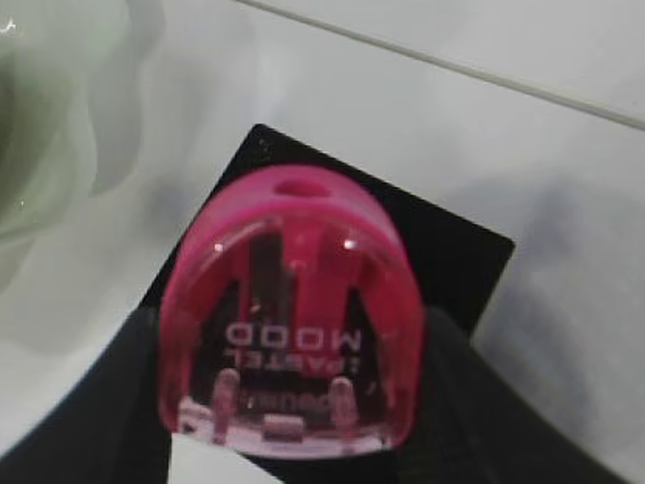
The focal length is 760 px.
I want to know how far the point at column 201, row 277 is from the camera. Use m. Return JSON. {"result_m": 0.100}
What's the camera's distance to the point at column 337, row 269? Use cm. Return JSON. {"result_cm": 10.0}
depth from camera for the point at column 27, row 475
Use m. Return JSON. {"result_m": 0.075}
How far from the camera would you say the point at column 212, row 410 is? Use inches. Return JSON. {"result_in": 4.2}
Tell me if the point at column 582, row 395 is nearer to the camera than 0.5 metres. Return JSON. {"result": true}
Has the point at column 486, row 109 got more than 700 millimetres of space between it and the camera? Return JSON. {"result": false}
